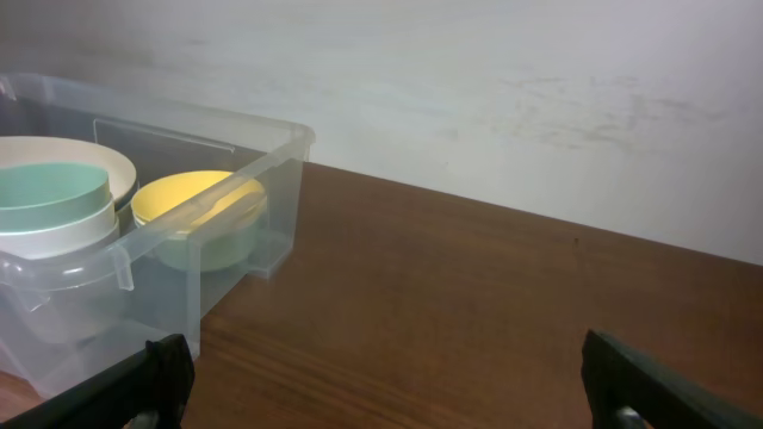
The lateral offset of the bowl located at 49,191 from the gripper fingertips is twenty-three centimetres to the left.
